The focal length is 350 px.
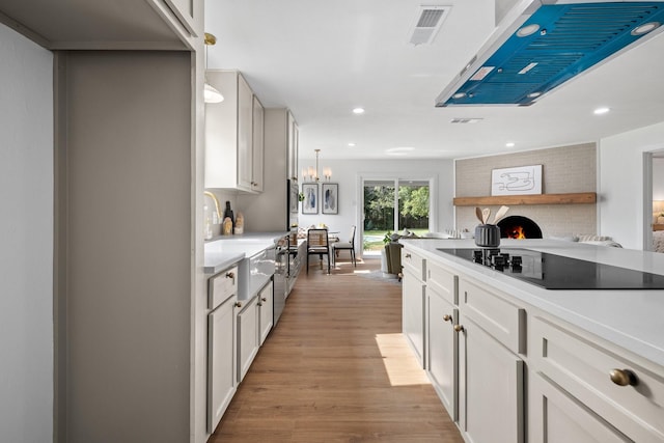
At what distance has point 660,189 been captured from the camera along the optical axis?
25.9 feet

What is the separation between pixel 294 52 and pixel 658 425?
2.88 metres

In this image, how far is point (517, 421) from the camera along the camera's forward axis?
1.04 m

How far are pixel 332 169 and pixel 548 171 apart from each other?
456 centimetres

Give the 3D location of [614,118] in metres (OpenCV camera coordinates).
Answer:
(3.96, -1.44, 4.86)

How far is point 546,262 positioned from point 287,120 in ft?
11.5

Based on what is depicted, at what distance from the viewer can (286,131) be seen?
430 cm

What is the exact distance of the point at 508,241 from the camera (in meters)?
2.55

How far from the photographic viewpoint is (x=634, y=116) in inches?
187

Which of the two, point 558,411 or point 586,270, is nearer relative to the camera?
point 558,411

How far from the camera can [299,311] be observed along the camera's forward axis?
3766 mm

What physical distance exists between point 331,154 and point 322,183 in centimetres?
92

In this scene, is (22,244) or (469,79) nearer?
(22,244)

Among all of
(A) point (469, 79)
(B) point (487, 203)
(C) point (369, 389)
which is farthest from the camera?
(B) point (487, 203)

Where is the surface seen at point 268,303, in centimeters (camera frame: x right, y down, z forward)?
(-52, 67, 286)

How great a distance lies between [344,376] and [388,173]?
668cm

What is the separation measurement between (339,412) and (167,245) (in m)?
1.26

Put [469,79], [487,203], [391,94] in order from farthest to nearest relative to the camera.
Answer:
[487,203] → [391,94] → [469,79]

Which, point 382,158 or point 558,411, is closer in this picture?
point 558,411

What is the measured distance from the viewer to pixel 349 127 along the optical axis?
5164mm

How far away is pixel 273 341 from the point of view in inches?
113

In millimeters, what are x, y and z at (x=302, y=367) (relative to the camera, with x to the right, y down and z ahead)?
(-205, 1013, 2404)

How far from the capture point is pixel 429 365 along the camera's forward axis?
209cm
